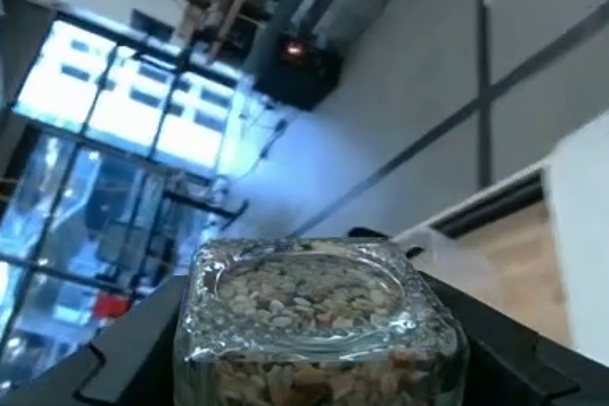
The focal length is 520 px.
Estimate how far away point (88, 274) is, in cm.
444.4
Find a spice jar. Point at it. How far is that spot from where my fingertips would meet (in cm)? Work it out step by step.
Where the fingertips would meet: at (308, 303), depth ≈ 10.9 cm
Spice jar: at (320, 362), depth ≈ 6.8 cm
Ahead = object depth - fingertip depth = 6.8 - 10.9 = -4.1 cm
Right of the fingertips ≈ -0.2 cm
Down from the fingertips ≈ 0.1 cm
Straight-line distance = √(ahead² + right² + down²) = √((-4.1)² + (-0.2)² + 0.1²) = 4.1 cm
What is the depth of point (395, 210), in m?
2.37
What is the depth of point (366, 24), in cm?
339.4
